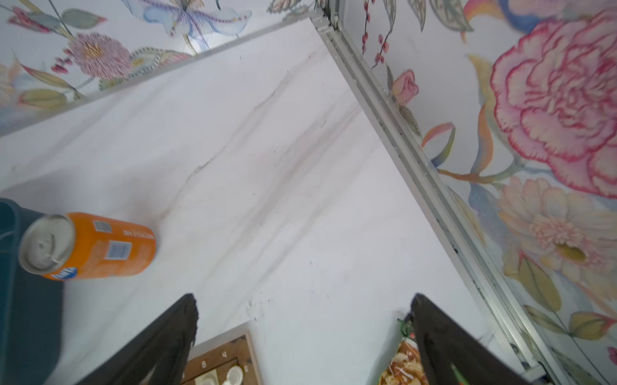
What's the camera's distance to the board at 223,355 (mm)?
261
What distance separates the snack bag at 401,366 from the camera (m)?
0.253
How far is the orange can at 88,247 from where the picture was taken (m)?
0.213
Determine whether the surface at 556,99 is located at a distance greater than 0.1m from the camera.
Yes
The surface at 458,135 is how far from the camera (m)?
0.309
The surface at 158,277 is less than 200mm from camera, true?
No
